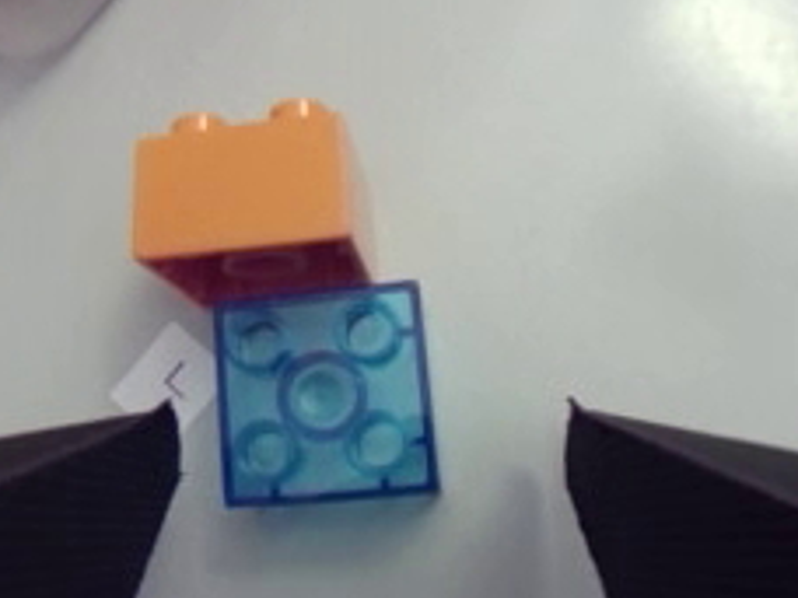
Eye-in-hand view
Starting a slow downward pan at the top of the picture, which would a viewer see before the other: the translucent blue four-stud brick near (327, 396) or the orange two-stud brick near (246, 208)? the orange two-stud brick
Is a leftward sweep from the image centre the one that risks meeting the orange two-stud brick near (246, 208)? yes
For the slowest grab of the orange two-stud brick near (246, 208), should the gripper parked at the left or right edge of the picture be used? right
